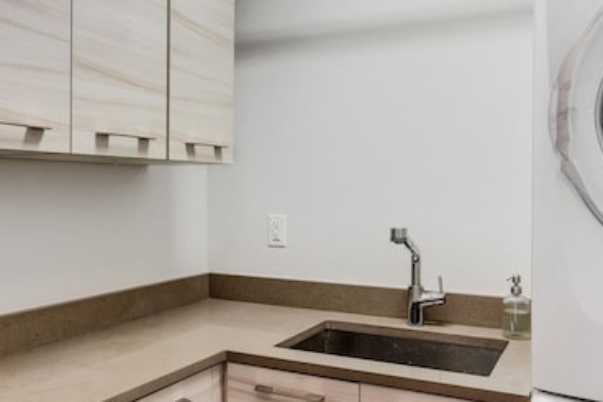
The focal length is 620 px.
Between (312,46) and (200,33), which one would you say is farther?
(312,46)

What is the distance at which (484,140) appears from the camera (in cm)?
192

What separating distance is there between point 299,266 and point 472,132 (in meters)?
0.74

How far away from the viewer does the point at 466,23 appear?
1943 millimetres

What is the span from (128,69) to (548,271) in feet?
3.46

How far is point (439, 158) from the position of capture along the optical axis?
199 cm

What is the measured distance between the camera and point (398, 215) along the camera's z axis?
205 cm

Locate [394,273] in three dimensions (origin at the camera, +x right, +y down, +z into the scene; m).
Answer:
(0.30, 0.23, 2.06)

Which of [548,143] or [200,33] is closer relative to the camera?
[548,143]

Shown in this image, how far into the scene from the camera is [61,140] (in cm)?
135

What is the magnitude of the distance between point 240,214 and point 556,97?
53.7 inches

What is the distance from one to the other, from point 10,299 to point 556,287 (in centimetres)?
129

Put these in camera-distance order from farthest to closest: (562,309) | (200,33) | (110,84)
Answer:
(200,33)
(110,84)
(562,309)

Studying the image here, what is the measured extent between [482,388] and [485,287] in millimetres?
617

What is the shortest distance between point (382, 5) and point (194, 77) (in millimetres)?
714

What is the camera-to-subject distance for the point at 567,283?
117 cm

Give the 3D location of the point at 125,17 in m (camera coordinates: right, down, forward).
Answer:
(-0.44, -0.46, 1.51)

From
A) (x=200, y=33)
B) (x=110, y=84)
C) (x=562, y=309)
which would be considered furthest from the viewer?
(x=200, y=33)

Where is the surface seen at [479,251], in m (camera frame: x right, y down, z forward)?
(0.54, 0.15, 1.95)

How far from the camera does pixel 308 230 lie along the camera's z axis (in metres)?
2.19

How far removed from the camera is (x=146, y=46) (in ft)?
5.18

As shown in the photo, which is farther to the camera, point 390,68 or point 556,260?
point 390,68

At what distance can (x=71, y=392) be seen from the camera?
127 cm
